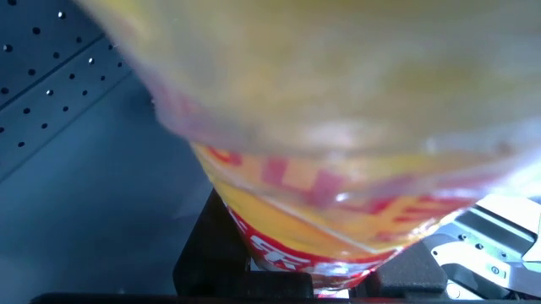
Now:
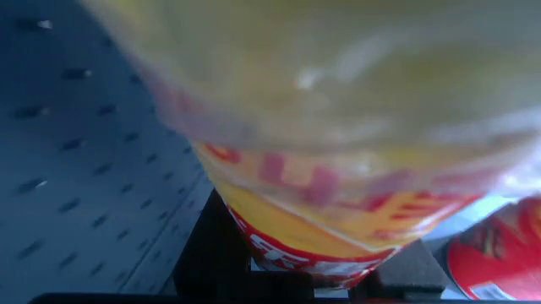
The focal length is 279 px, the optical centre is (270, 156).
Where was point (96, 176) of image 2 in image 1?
out of view
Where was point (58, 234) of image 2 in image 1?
out of view
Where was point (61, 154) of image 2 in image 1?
out of view
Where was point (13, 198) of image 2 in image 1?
out of view
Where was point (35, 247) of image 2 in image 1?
out of view
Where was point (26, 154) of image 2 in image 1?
out of view
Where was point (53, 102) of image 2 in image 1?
out of view
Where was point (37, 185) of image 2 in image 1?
out of view
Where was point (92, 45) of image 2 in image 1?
out of view
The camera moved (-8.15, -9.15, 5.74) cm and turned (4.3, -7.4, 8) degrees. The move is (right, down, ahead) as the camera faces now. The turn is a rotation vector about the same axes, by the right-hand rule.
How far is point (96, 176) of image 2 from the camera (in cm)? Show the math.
In image 1: out of view, so can't triangulate
Depth by eye ≈ 16.0 cm
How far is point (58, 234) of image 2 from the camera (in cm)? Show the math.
In image 1: out of view, so can't triangulate
Depth by eye ≈ 14.9 cm
